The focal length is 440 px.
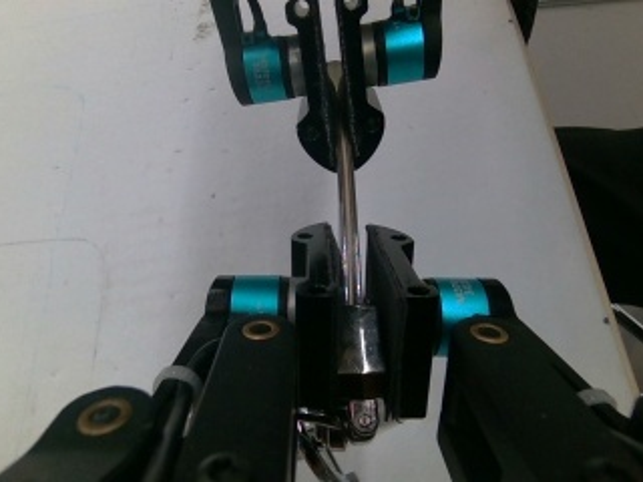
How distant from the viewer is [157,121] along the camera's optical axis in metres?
0.294

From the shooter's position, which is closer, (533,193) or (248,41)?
(248,41)

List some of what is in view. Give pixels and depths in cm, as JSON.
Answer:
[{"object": "thin shiny metal rod", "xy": [346, 197], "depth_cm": 10.4}]

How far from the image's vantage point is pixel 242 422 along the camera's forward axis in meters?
0.052

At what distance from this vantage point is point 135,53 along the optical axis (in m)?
0.322

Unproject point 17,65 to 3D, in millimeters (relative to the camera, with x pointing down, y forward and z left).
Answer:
(-140, 335, 242)

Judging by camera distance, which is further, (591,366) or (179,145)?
(179,145)

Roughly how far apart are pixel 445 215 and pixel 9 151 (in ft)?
0.984

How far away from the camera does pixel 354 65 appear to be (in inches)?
3.55

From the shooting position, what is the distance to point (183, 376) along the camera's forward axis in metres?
0.065

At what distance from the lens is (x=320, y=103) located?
0.308 ft

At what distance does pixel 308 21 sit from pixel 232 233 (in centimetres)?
18.2

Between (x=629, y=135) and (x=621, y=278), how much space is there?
0.114m

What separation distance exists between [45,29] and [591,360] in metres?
0.444

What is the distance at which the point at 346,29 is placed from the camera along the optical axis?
0.086 meters

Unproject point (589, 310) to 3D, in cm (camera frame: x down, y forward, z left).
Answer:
(3.4, 21.4, -12.9)

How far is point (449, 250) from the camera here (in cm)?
23.4

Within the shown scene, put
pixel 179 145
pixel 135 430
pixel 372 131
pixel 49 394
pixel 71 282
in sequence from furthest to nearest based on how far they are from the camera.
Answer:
pixel 179 145
pixel 71 282
pixel 49 394
pixel 372 131
pixel 135 430
